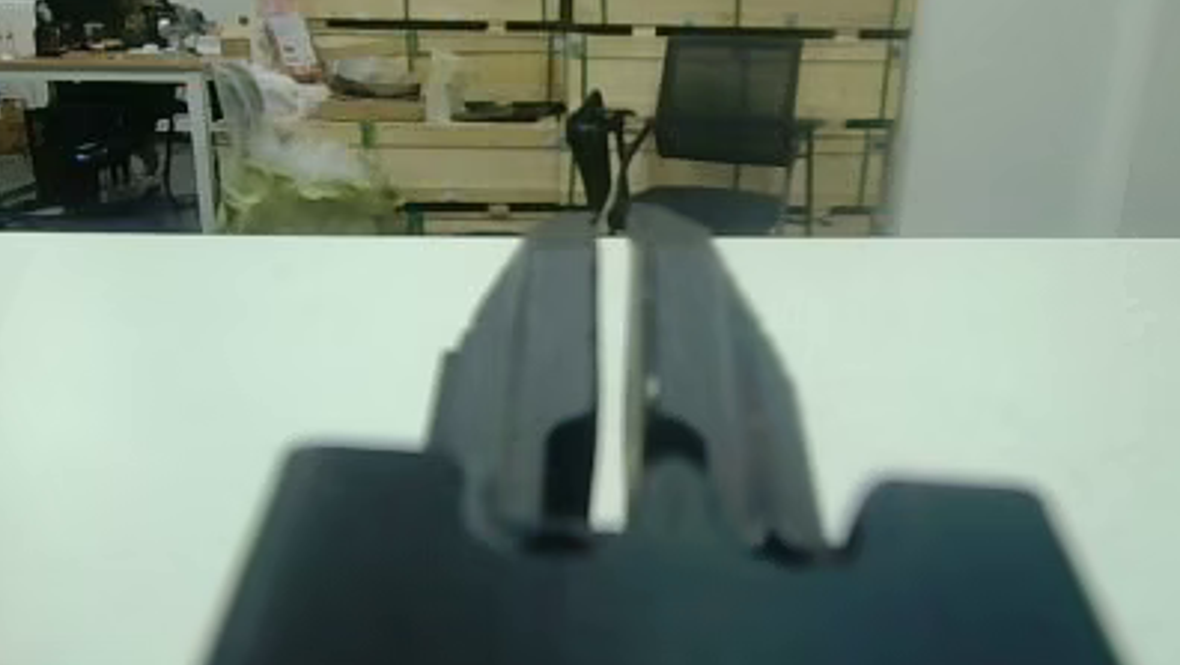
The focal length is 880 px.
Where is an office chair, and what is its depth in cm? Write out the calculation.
Location: (710, 117)
Opposite edges: (570, 135), (809, 135)
Size in the image = 809 − 570 = 239 px
True size ≈ 68.2 cm
Depth = focal length × true size / size in the image = 880 × 68.2 / 239 = 251.1 cm
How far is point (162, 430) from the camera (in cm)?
36.9
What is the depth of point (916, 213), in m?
2.551
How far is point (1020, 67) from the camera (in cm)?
240.8
